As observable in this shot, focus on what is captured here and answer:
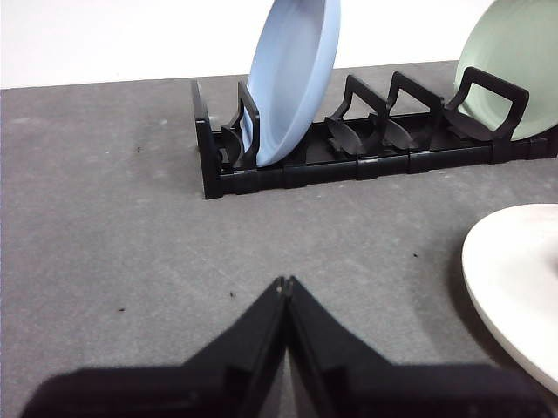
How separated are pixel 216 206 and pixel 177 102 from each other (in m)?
0.29

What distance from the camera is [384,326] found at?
0.831 feet

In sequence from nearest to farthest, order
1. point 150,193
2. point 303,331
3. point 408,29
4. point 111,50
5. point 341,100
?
point 303,331
point 150,193
point 341,100
point 111,50
point 408,29

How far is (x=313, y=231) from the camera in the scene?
333mm

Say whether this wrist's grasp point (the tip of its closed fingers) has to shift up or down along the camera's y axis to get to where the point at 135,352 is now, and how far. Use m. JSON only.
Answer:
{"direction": "down", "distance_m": 0.057}

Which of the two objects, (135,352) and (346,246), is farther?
(346,246)

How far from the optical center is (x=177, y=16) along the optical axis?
635mm

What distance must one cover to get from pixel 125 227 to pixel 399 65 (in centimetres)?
62.4

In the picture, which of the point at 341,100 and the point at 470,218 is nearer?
the point at 470,218

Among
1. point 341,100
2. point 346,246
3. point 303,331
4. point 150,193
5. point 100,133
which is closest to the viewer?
point 303,331

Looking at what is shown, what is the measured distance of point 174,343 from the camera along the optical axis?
0.24 metres

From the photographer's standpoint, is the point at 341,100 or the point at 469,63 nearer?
the point at 469,63

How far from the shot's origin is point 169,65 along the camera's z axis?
673mm

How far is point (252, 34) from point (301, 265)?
1.688 feet

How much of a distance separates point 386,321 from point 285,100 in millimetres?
244

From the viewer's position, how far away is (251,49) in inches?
27.17

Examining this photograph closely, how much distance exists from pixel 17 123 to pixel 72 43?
18.6 centimetres

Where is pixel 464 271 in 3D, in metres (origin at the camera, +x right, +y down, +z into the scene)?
(0.117, 0.040, 0.260)

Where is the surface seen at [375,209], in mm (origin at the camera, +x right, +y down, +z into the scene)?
(82, 0, 361)

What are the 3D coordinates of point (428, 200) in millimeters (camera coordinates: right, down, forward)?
(135, -9, 374)

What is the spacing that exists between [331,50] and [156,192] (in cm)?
20.5

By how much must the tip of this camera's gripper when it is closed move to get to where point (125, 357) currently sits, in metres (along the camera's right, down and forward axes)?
(-0.093, 0.059, 0.099)

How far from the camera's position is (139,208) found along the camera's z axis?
0.36m

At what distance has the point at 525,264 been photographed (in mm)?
297

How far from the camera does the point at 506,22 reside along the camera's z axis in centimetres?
47.9

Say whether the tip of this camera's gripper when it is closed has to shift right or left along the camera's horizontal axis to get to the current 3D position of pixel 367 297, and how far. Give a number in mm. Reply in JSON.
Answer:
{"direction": "right", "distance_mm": 57}

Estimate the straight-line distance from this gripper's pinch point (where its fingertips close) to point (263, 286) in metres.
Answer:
0.15
